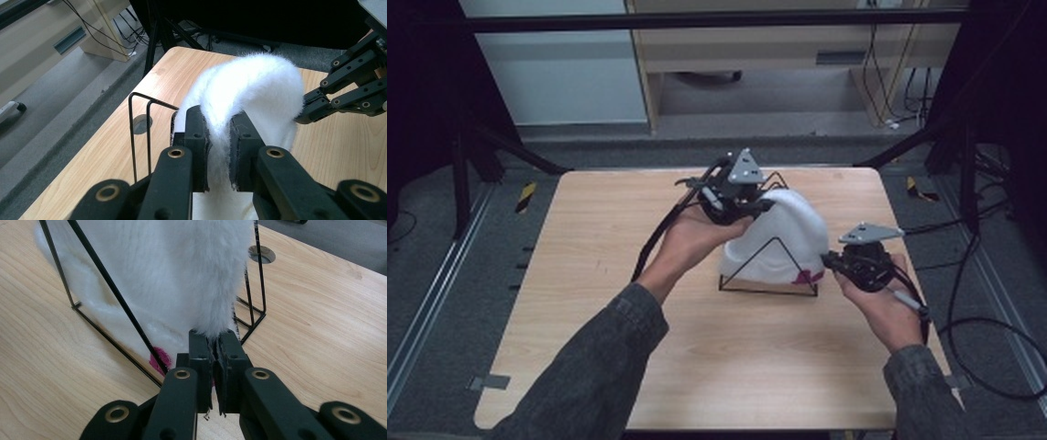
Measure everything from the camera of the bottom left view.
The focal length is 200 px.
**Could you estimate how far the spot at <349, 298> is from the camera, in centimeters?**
29.4

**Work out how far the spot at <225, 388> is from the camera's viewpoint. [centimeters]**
7.7

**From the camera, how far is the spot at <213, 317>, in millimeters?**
96

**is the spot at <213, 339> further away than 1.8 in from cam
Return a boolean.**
true

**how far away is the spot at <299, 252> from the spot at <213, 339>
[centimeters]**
33.5

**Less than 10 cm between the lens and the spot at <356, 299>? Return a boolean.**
false

